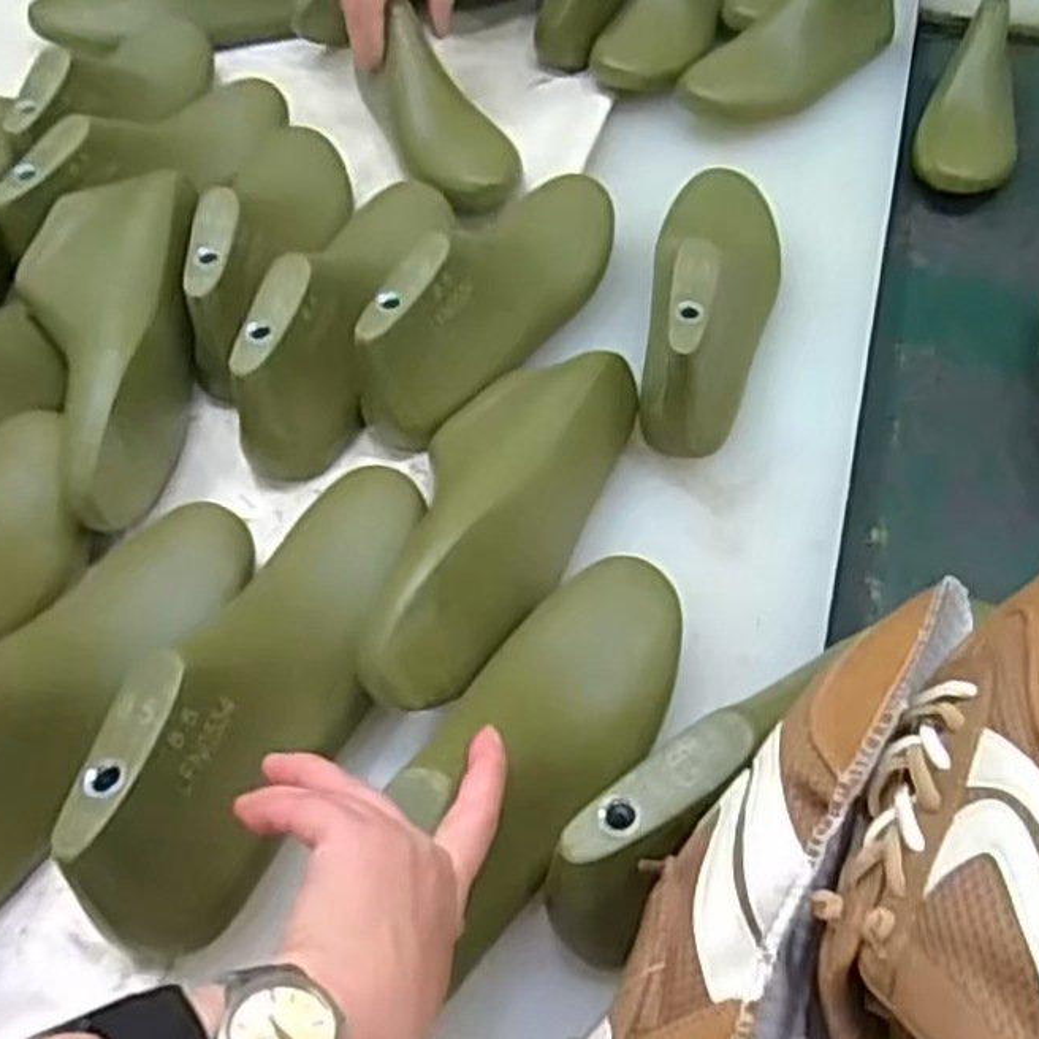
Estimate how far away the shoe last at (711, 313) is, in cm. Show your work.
Edge pixels: (728, 168), (696, 458)
True size ~ 18.6 cm
Size in pixels = sqrt((728 - 696)**2 + (458 - 168)**2) = 292 px
Focal length ~ 1080 px
Distance from the camera = focal length * true size / size in pixels = 1080 * 18.6 / 292 = 68.8 cm
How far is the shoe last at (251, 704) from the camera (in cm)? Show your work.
Edge pixels: (399, 470), (107, 937)
True size ~ 24.9 cm
Size in pixels = sqrt((399 - 107)**2 + (937 - 470)**2) = 551 px
Distance from the camera = focal length * true size / size in pixels = 1080 * 24.9 / 551 = 48.8 cm
